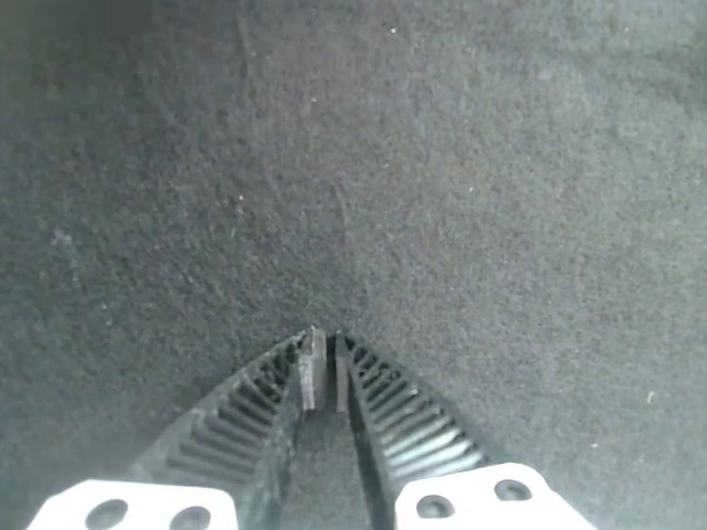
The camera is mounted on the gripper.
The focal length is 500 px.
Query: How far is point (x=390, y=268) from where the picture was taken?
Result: 14.1 centimetres
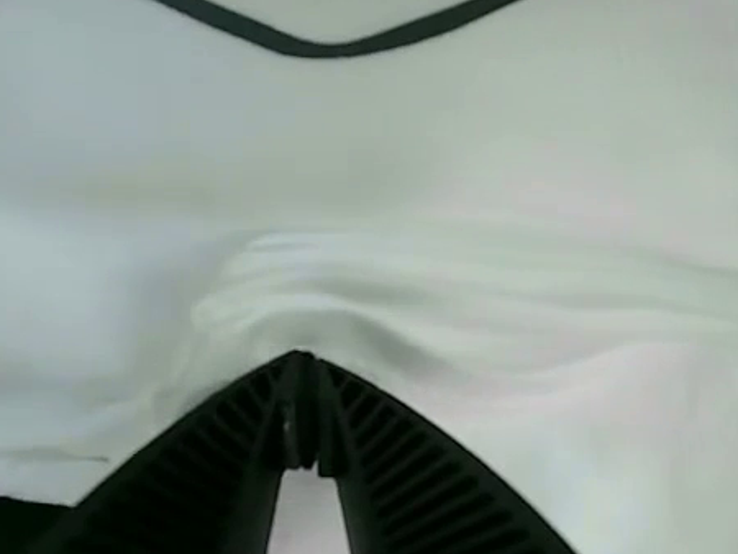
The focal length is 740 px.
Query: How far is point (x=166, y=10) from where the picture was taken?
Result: 12.4 centimetres
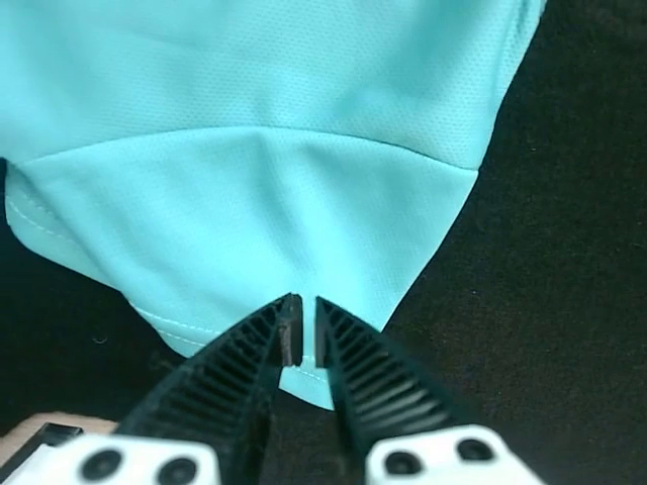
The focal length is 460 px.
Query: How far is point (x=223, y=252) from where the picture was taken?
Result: 15.3 centimetres
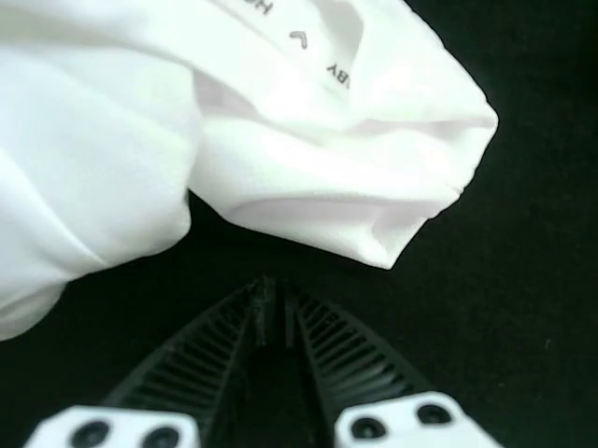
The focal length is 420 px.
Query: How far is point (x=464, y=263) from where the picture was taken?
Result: 13.4 centimetres
